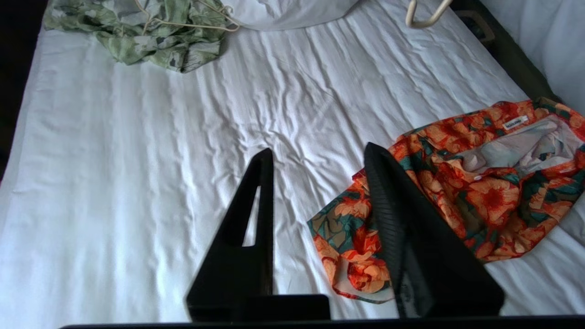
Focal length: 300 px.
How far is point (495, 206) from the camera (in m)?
0.500
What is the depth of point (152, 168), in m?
0.581
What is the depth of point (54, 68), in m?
0.708
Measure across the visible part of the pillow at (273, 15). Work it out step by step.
True size ≈ 31.2 cm
Endpoints: (230, 15), (343, 15)
Apparent size = 343 − 230 = 113 px
